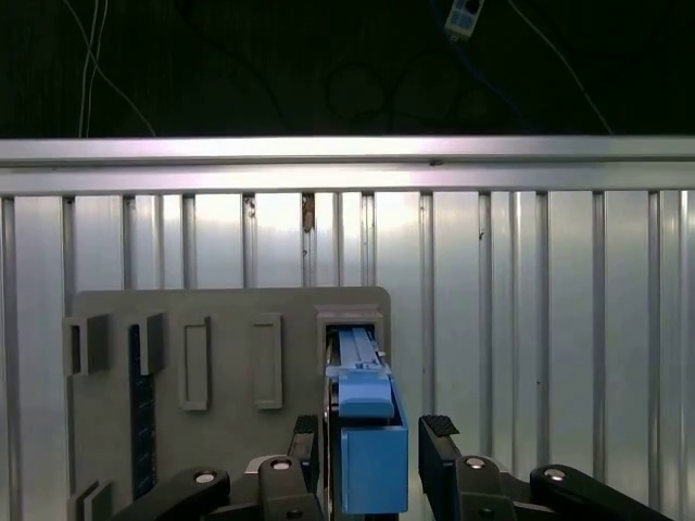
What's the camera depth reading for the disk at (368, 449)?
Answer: 5.2 in
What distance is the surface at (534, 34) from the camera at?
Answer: 43.7 in
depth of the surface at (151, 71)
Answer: 42.9 in
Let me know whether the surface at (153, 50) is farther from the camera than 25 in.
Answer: Yes
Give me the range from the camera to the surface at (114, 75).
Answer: 42.9 in
